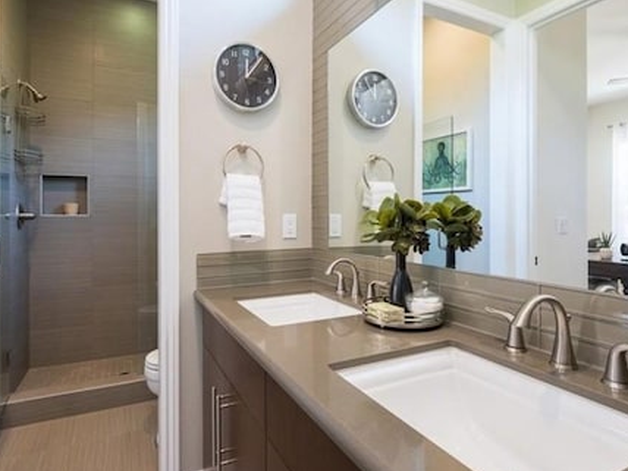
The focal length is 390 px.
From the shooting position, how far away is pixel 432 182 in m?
1.31

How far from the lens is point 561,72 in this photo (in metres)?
0.98

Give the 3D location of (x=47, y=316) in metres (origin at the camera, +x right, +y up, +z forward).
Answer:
(-1.89, -0.56, 2.78)

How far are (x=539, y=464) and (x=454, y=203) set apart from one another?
0.70 meters

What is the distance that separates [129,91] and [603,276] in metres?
3.20

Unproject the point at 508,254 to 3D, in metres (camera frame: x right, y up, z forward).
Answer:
(0.51, -0.05, 1.05)

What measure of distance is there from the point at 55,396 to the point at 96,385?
22 cm

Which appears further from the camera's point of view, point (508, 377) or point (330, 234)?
point (330, 234)

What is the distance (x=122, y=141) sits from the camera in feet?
9.77

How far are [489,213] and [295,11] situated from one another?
136 centimetres

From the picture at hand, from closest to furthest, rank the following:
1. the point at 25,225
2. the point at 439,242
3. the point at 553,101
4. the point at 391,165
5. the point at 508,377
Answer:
the point at 508,377 < the point at 553,101 < the point at 439,242 < the point at 391,165 < the point at 25,225

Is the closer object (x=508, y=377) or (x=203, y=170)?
(x=508, y=377)

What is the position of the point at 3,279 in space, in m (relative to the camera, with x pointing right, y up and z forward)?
(-1.77, -0.25, 2.23)

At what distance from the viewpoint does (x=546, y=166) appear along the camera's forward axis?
102cm

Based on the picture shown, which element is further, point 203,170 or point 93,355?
point 93,355

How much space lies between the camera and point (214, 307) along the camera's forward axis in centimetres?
137

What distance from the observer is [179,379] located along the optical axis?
1.64 meters

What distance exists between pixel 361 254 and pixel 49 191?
2.46 metres

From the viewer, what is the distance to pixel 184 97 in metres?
1.58

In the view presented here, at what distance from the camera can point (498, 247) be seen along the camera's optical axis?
1.08m

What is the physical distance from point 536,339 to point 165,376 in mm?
1363

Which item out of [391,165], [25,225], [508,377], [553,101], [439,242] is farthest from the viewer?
[25,225]

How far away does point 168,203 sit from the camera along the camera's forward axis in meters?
1.57
